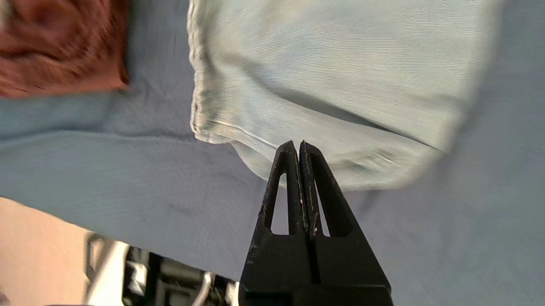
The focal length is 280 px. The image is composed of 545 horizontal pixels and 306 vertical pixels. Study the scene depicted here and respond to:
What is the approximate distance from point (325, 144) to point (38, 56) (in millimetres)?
287

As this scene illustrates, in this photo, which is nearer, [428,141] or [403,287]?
[428,141]

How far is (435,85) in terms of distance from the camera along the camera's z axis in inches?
9.41

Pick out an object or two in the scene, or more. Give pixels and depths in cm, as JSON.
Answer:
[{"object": "blue shorts", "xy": [340, 84], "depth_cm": 24.0}]

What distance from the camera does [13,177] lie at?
0.370m

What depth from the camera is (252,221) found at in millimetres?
358

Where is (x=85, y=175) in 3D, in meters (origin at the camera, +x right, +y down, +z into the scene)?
(-0.252, 0.028, 0.368)

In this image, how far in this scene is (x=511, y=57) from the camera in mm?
253

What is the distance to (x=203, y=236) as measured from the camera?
375 millimetres

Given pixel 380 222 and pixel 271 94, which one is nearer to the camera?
pixel 271 94

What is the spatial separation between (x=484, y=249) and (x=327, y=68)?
0.955 feet

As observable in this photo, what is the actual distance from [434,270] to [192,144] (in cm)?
34.1

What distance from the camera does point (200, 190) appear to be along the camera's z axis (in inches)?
13.97

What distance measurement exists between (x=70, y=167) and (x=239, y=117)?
26.5 centimetres

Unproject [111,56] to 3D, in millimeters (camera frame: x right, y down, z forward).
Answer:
(-178, -108, 301)

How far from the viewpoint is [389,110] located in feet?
0.797

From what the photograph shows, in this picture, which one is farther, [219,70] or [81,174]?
[81,174]

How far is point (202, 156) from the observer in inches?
13.43
